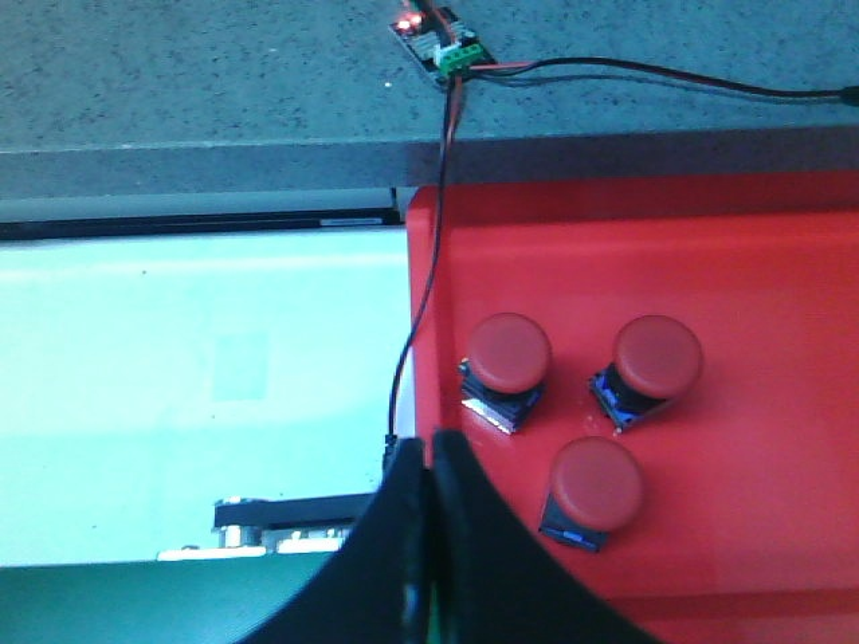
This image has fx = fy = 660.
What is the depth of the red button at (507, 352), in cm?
29.4
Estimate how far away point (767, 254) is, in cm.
39.4
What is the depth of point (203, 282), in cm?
40.2
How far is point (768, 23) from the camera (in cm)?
34.9
